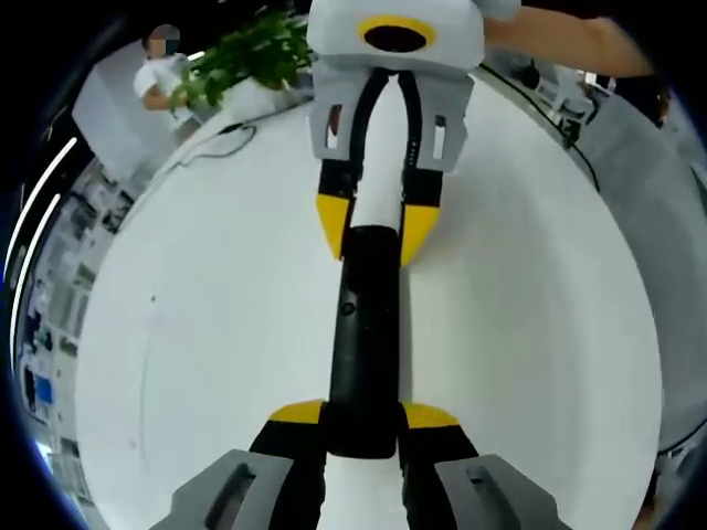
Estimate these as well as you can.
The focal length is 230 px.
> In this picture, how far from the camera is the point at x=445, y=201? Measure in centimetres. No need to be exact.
It's roughly 20 centimetres from the lens.
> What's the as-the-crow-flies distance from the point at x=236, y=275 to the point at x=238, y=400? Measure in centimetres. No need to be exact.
It's about 12 centimetres.
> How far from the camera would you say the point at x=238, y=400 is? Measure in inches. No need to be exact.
I'd say 6 inches.
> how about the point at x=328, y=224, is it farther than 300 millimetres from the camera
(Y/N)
N.
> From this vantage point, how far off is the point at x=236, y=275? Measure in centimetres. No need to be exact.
About 21 centimetres.
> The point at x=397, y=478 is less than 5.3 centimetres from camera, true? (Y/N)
N.
